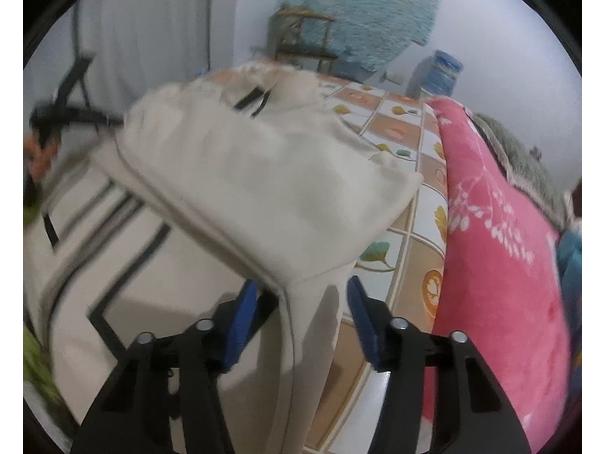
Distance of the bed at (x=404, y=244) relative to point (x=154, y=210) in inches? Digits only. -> 9.1
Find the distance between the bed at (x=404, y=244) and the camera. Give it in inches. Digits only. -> 6.9
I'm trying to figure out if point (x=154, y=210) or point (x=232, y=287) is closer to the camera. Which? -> point (x=232, y=287)
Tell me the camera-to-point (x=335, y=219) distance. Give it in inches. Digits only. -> 6.6
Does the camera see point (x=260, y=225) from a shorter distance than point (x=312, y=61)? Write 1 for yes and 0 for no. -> 1
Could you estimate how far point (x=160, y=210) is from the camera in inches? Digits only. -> 6.6
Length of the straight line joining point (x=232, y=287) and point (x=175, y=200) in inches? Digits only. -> 3.3
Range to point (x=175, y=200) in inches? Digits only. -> 6.0
